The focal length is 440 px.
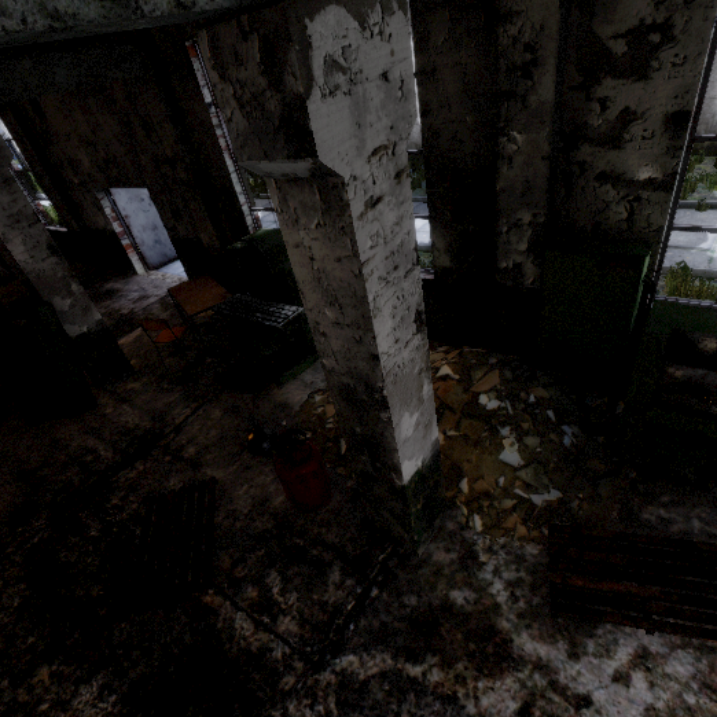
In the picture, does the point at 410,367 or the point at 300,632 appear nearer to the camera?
the point at 410,367

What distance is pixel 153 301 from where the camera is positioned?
33.8 ft

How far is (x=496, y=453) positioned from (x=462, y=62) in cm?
393

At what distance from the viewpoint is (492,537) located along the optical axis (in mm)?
3930

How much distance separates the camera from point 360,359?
2790mm

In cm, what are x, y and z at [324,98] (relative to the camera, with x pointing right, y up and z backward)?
(-14, 107, -191)

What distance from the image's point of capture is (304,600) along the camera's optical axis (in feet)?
12.4

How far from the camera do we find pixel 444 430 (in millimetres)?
4673

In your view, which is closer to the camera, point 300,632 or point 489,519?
point 300,632

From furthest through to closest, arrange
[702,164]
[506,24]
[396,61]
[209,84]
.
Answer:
[702,164] > [209,84] > [506,24] > [396,61]

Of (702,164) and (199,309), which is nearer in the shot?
(199,309)

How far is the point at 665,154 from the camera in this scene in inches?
156

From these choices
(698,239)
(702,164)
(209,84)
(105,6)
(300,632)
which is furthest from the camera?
(702,164)

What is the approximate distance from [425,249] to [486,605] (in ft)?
25.6

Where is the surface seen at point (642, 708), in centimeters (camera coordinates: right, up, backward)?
(190, -234, -273)

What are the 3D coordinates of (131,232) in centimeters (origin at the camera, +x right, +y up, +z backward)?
(-577, 314, -1158)

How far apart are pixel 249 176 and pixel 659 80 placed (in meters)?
19.4

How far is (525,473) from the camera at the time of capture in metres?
4.26

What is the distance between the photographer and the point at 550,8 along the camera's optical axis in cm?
377

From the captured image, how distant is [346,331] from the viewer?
2721mm

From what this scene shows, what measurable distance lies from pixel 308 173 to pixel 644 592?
12.4 ft

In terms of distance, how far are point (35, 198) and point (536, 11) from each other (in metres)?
14.9

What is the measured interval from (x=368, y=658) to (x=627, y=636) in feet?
6.42
